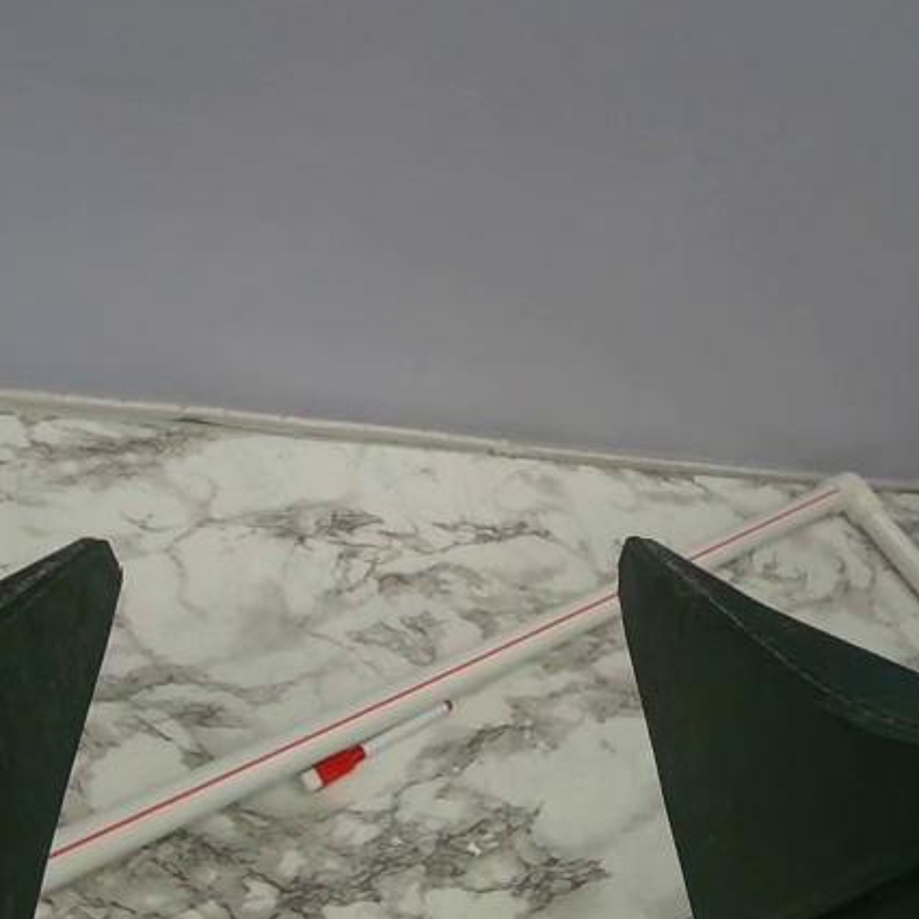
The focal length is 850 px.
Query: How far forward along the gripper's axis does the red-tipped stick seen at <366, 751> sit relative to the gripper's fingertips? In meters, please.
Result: Roughly 0.110m.
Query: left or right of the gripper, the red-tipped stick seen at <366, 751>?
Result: Left.
